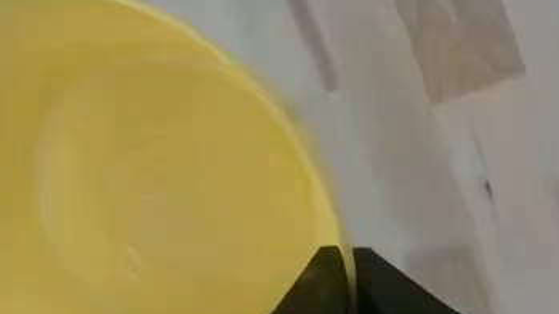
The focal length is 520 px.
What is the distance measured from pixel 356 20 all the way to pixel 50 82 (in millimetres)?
161

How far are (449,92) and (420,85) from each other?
0.54 inches

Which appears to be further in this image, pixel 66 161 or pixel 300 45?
pixel 300 45

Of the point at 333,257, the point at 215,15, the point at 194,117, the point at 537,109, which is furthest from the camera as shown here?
the point at 215,15

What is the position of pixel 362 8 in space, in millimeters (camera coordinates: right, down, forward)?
(40, -71, 252)

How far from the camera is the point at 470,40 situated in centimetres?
23.3

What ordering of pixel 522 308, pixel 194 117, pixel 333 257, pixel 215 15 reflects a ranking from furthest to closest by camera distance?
pixel 215 15, pixel 522 308, pixel 194 117, pixel 333 257

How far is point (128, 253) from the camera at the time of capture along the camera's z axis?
147 millimetres

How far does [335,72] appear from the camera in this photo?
0.265 metres

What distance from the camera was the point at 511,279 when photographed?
0.248 meters

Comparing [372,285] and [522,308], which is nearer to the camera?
[372,285]

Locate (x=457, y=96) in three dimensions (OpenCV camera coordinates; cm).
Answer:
(8.3, -2.8, 24.1)

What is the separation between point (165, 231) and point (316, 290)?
0.072 metres

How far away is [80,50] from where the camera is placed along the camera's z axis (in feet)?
0.414

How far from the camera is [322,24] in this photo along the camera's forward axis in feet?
0.860

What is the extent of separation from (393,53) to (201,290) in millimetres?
157

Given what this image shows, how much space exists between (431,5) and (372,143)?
7.1 cm

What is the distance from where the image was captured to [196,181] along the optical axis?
137 mm

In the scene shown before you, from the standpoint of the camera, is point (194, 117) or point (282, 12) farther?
point (282, 12)

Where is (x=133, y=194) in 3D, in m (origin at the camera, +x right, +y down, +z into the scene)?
(-0.039, 0.010, 0.143)

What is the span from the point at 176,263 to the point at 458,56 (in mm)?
162

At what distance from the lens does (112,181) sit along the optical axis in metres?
0.143

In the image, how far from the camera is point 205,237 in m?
0.141
